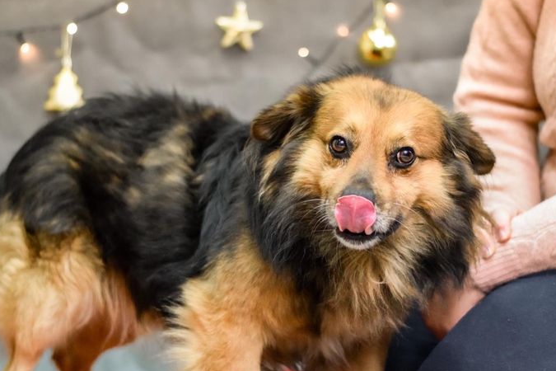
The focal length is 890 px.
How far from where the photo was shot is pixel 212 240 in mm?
1972

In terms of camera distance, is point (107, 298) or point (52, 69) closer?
point (107, 298)

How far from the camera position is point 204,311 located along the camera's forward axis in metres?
1.92

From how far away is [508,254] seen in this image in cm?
200

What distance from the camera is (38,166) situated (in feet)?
7.25

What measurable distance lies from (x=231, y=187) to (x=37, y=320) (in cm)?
58

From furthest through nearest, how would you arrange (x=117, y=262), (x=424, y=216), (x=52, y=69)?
(x=52, y=69) → (x=117, y=262) → (x=424, y=216)

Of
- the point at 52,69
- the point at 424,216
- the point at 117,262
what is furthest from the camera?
the point at 52,69

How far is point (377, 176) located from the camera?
5.71 feet

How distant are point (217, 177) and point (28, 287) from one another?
20.7 inches

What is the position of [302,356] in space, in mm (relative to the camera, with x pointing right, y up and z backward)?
(58, -400, -2067)

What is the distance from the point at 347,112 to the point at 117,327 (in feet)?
3.24

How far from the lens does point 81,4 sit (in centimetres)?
325

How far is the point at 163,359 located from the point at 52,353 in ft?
1.87

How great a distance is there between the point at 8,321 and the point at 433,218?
106cm

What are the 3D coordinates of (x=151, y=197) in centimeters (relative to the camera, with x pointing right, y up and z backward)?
(-30, -3, -214)

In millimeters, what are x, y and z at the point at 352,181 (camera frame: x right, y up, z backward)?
(144, 7, -1710)

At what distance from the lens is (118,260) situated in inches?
86.7

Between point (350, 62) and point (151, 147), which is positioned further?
point (350, 62)

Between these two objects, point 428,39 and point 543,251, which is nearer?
point 543,251

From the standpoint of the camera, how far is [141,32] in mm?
3303

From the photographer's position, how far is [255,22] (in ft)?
10.7

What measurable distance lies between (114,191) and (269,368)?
57 cm
